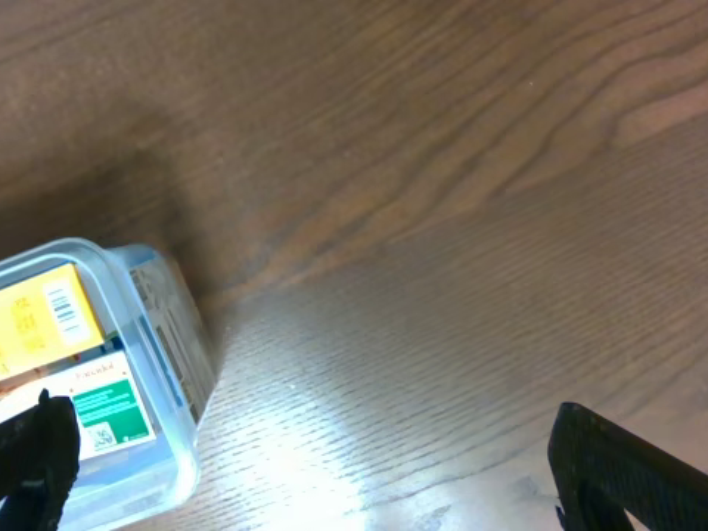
Viewed through the wrist-mounted camera, the container near (137, 480) is displaced vertically from the gripper's boresight by 14.2 cm down.
The fingertips would draw even with the container near (137, 480) after a forward move of 11.2 cm.
The yellow box near (27, 325) lies roughly 17.9 cm from the fingertips.
The left-right offset of the container near (137, 480) with respect to the end effector is 9.5 cm to the left.
